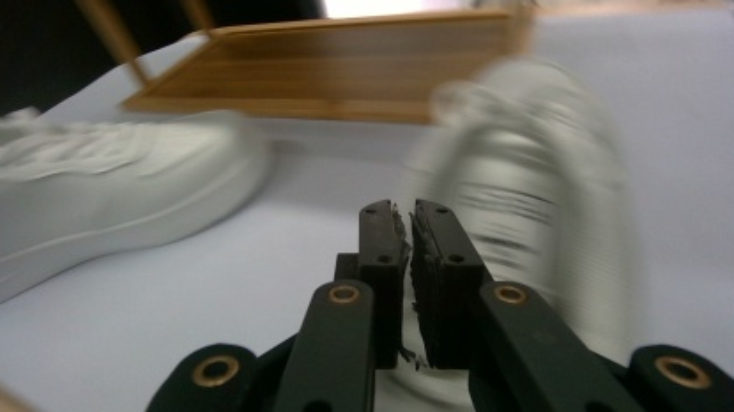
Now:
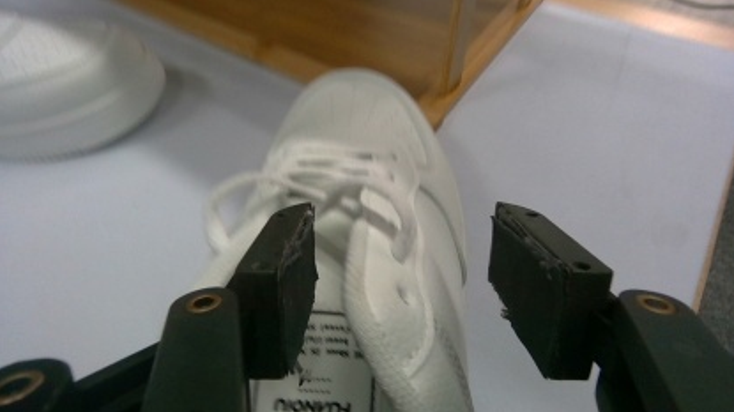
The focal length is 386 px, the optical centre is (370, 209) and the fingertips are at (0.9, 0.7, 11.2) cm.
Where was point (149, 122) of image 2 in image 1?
[266, 186]
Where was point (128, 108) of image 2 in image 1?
[249, 175]
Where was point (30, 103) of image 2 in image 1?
[182, 182]
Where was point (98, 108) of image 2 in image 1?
[233, 175]
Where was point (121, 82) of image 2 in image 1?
[247, 149]
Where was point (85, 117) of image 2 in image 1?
[224, 185]
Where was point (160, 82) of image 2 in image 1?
[265, 152]
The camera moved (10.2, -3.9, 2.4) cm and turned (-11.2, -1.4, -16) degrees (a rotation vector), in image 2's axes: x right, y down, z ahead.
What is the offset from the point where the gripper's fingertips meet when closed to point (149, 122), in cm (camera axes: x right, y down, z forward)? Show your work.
Match in image 1: (266, 186)
Lens distortion: small
With the camera's turn undone = (266, 186) rotated by (11.2, 1.4, 16) degrees = (294, 82)
Parallax in x = 294 - 149 = 145 px
Pixels from centre = 294 - 370 = -76 px
Depth = (focal length × move right - pixels from centre × move ahead) / parallax = (386 × 10.2 - (-76) × 2.4) / 145 = (3937.2 - (-182.4)) / 145 = 4119.6 / 145 = 28.4 cm
Right of the camera ≈ -16.4 cm
Down from the camera ≈ -6.5 cm
Offset = (right, down, depth) - fingertips = (-16.4, -6.5, 28.4) - (0.9, 0.7, 11.2) = (-17.3, -7.2, 17.2) cm
Would the fingertips close on that exact spot? no
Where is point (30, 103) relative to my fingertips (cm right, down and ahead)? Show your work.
Match in image 1: (182, 182)
Lens distortion: small
With the camera's turn undone = (182, 182) rotated by (11.2, 1.4, 16) degrees = (211, 54)
Parallax in x = 211 - 30 = 181 px
Pixels from centre = 211 - 370 = -159 px
Depth = (focal length × move right - pixels from centre × move ahead) / parallax = (386 × 10.2 - (-159) × 2.4) / 181 = (3937.2 - (-381.6)) / 181 = 4318.8 / 181 = 23.9 cm
Right of the camera ≈ -21.3 cm
Down from the camera ≈ -6.7 cm
Offset = (right, down, depth) - fingertips = (-21.3, -6.7, 23.9) - (0.9, 0.7, 11.2) = (-22.2, -7.4, 12.7) cm
Would the fingertips close on that exact spot? no
